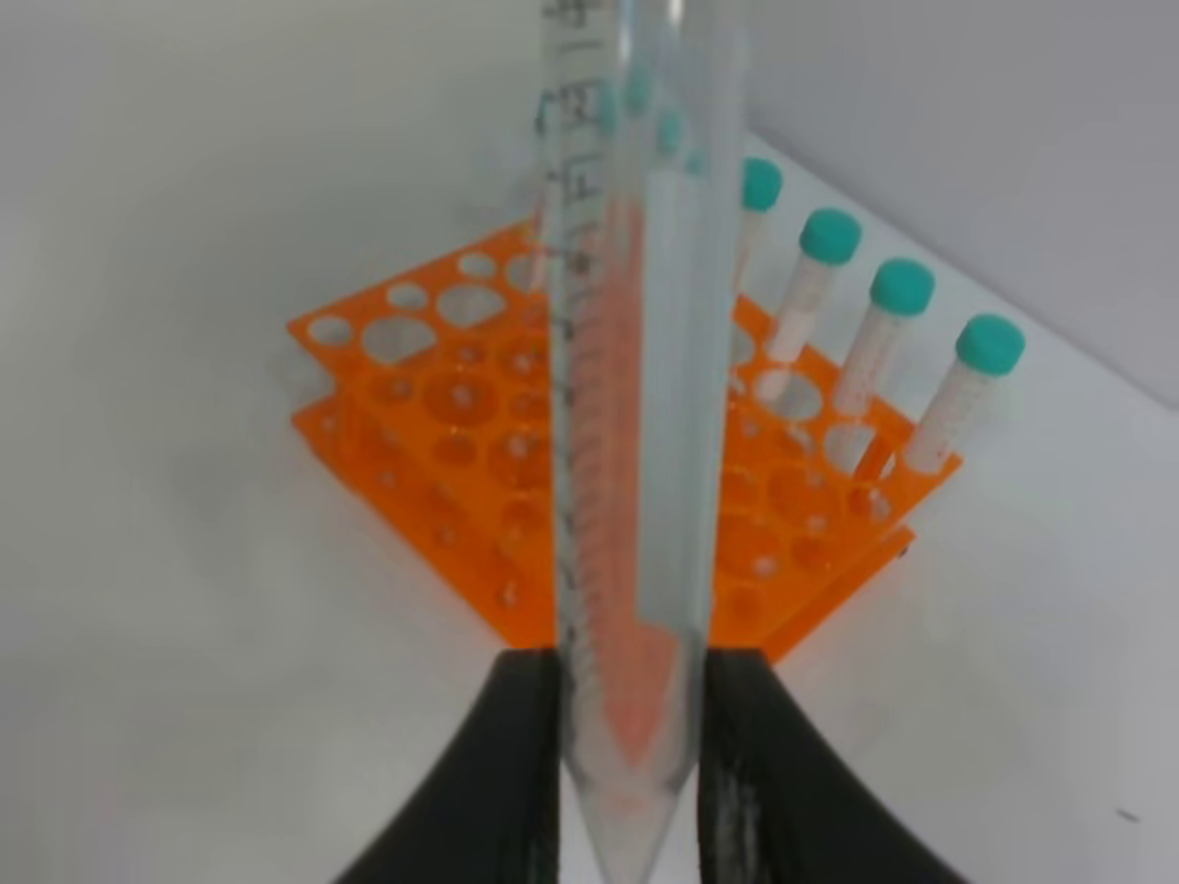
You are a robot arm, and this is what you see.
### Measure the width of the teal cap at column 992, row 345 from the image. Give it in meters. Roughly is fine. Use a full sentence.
From the image, the width of the teal cap at column 992, row 345 is estimated at 0.02 metres.

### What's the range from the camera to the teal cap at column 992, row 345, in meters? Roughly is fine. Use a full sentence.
The distance from the camera to the teal cap at column 992, row 345 is 0.39 metres.

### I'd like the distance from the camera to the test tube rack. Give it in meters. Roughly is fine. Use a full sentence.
In this image, the depth of the test tube rack is roughly 0.40 metres.

